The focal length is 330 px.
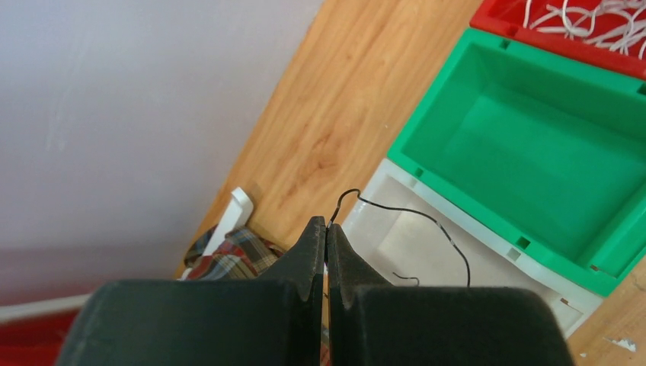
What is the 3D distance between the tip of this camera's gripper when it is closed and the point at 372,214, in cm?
16.5

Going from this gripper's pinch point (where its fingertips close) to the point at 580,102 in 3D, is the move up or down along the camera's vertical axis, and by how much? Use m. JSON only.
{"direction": "up", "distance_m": 0.080}

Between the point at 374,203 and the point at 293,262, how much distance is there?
0.21 metres

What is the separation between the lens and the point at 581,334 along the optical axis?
25.2 centimetres

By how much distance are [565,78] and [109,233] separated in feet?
1.83

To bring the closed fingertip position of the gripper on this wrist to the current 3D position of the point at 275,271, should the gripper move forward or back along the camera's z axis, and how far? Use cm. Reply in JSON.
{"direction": "back", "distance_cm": 6.4}

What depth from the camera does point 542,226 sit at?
27.3 cm

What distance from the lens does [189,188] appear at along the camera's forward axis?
0.51 m

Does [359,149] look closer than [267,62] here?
Yes

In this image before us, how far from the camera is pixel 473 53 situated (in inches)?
10.31

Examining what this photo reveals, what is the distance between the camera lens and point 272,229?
466 mm

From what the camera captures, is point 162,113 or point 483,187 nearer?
point 483,187

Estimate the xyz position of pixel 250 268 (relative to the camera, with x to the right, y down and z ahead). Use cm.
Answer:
(-9.8, 10.3, 41.2)

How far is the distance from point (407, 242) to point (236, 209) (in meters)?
0.25

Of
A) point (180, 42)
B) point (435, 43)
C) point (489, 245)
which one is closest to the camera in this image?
point (489, 245)

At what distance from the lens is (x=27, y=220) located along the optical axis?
0.39m

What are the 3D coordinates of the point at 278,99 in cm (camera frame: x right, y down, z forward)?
(-7.5, -13.0, 49.2)

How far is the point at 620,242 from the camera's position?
0.699 ft

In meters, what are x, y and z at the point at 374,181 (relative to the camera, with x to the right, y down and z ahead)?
(0.040, -0.004, 0.289)

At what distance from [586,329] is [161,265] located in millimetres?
588

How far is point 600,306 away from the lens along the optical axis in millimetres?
248

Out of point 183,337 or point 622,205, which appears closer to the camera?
point 183,337

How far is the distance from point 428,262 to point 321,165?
0.18m

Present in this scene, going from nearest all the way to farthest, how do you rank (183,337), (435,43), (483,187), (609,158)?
(183,337), (609,158), (483,187), (435,43)

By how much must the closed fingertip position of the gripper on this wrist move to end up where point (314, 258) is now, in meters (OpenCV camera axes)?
(-0.004, 0.002, -0.053)

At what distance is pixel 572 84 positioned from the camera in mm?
219

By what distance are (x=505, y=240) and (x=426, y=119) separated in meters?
0.11
